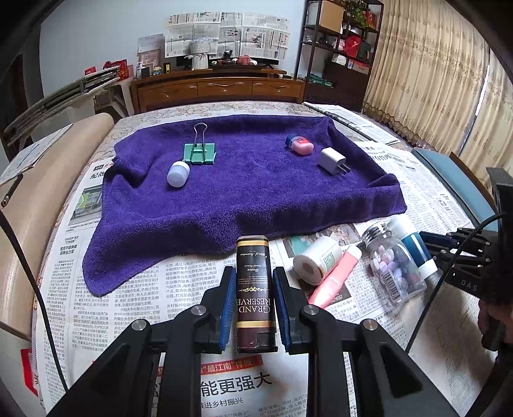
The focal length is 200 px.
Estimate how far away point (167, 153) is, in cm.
25.5
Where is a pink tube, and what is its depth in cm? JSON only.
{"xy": [335, 279], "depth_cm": 14.3}
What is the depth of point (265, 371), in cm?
10.6
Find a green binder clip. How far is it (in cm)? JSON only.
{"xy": [199, 152], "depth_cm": 23.6}
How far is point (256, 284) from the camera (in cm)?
11.4
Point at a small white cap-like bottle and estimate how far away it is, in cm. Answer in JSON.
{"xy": [178, 173], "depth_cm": 19.5}
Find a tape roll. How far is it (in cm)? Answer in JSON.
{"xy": [316, 263], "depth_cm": 13.3}
